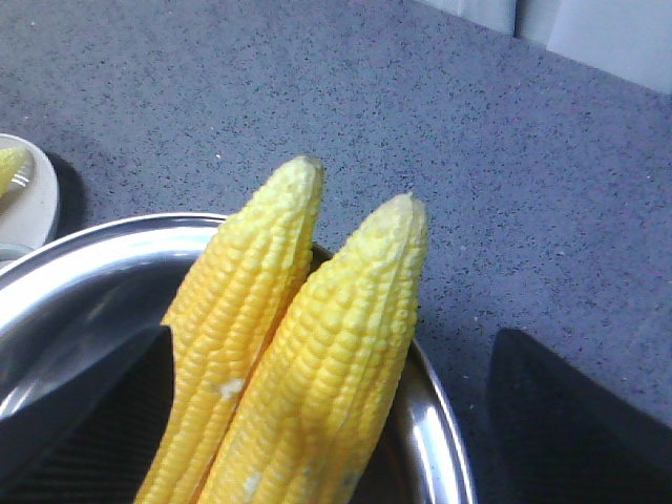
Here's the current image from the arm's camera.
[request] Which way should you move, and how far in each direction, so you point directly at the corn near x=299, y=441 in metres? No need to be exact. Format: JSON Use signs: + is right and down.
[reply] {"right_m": -0.01, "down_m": 0.05}
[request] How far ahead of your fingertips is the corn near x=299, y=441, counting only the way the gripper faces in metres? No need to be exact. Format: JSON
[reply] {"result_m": 0.03}
